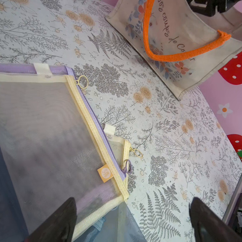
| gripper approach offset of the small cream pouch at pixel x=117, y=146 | 14.8 cm |
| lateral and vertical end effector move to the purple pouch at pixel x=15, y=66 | left by 18.7 cm, then up by 6.9 cm |
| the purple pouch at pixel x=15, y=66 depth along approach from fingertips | 16.5 cm |
